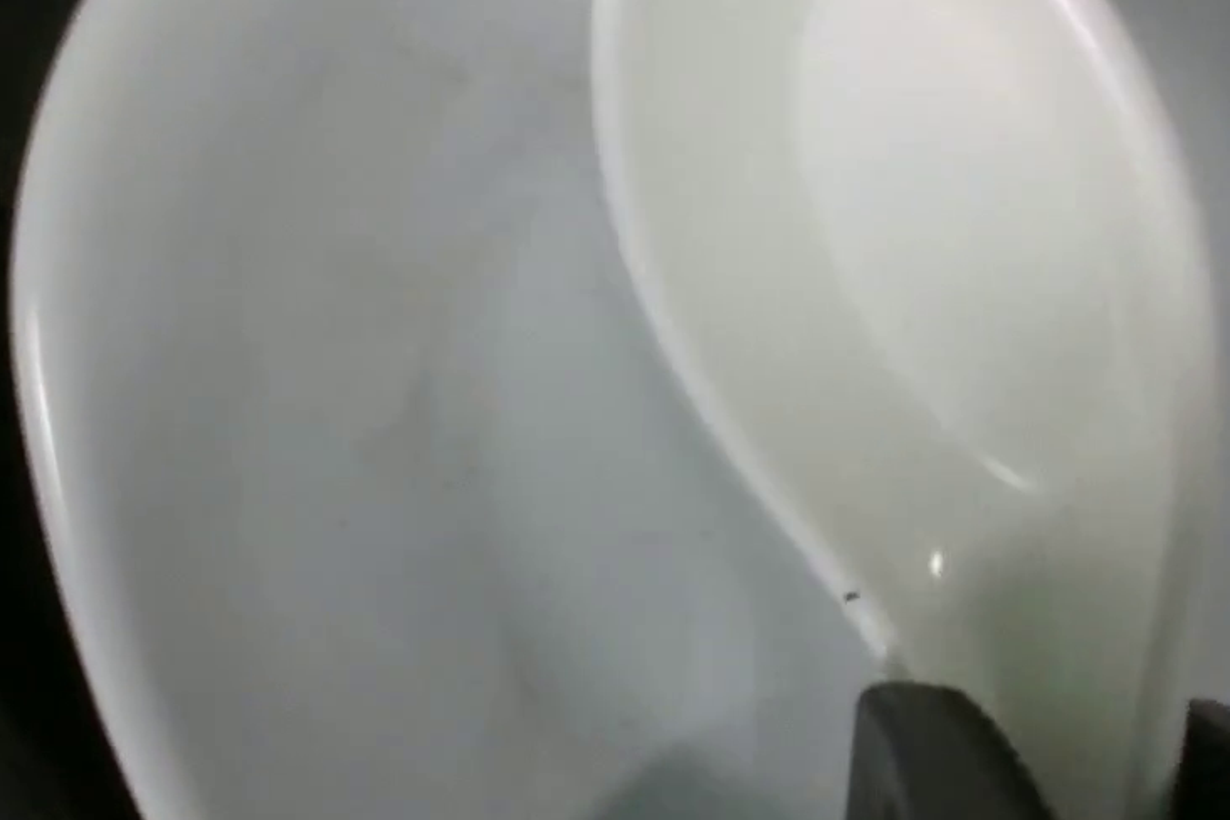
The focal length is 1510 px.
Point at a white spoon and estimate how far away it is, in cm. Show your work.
Pixel: (923, 247)
Opposite edges: (723, 449), (1201, 232)
Size in pixels = sqrt((1201 - 723)^2 + (449 - 232)^2) = 525 px
Real size: about 4.3 cm
Distance from the camera = focal length * real size / size in pixels = 1510 * 4.3 / 525 = 12.4 cm
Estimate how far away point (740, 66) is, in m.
0.13
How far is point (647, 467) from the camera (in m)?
0.13
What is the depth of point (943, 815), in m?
0.09
